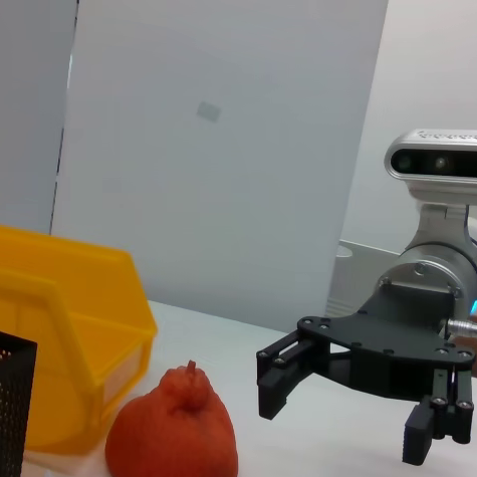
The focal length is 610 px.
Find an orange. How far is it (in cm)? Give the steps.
Position in the image: (173, 438)
Edges: (115, 421), (231, 421)
Apparent size = 231 - 115 = 116 px
True size ~ 7.3 cm
Distance from the camera = focal length * true size / apparent size = 610 * 7.3 / 116 = 38.4 cm
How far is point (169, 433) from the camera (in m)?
0.358
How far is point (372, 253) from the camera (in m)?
1.659
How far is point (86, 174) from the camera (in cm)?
86.6
